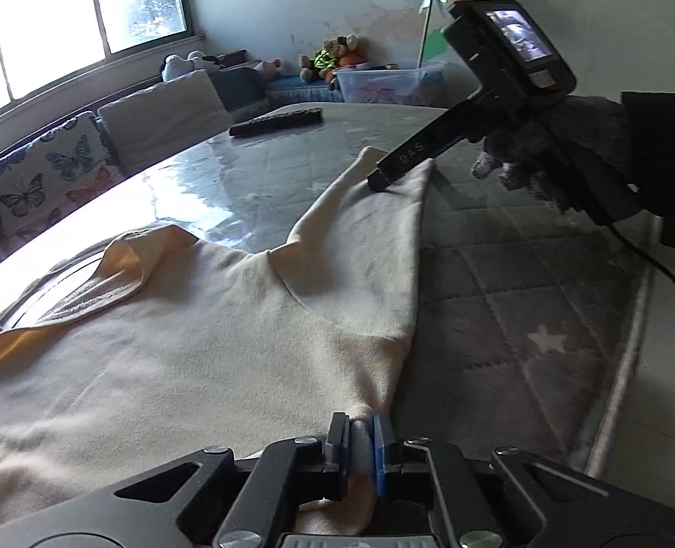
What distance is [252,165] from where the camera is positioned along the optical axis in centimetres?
52.1

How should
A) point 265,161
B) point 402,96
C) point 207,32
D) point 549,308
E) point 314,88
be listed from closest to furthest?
point 549,308 → point 265,161 → point 402,96 → point 314,88 → point 207,32

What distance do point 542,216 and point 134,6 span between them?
3.10 m

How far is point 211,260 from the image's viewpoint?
312 mm

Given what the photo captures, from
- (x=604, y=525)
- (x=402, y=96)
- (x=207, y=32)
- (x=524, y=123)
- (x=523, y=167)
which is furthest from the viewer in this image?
(x=207, y=32)

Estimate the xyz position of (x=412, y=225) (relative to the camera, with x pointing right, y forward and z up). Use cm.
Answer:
(5.2, 28.8, 3.5)

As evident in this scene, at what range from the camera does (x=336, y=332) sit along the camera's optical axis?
8.32 inches

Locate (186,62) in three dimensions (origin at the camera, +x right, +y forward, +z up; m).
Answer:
(-0.820, 1.921, 1.167)

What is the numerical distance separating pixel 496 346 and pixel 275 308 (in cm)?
12.9

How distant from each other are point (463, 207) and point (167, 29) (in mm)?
3071

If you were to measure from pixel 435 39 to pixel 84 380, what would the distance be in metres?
1.69

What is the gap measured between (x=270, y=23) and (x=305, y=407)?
2.53 m

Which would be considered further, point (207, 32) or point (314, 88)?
point (207, 32)

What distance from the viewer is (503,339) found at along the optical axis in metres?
0.21

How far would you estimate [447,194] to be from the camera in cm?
36.2

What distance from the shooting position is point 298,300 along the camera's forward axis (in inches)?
9.62

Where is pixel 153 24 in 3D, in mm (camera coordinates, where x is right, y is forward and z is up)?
(-1332, 2347, 1834)

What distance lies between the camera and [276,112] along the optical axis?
0.80m

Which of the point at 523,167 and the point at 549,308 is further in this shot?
the point at 523,167

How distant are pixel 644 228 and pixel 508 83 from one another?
0.569ft

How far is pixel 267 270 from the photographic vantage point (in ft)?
0.87

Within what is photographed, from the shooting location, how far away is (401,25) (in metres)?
1.63

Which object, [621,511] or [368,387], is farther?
[368,387]
